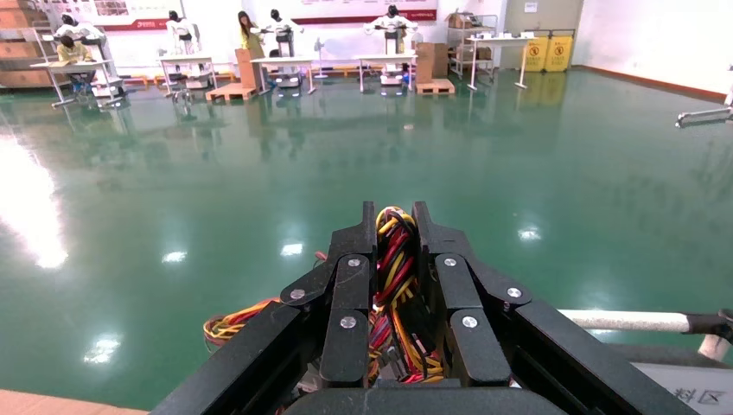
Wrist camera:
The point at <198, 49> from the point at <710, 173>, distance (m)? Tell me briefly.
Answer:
About 9.05m, straight-line.
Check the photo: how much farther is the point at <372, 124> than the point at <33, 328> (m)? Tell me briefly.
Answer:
Approximately 3.49m.
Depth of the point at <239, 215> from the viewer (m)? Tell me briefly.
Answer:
Depth: 2.80m.
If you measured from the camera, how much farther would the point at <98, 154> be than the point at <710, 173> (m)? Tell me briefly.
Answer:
0.64m, approximately.
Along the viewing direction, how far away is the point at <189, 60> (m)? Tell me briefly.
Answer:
It's roughly 7.63m from the lens.
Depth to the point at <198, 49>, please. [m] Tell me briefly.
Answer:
Around 8.27m.
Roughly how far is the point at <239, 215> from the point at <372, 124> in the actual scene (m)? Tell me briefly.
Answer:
It's about 2.93m.
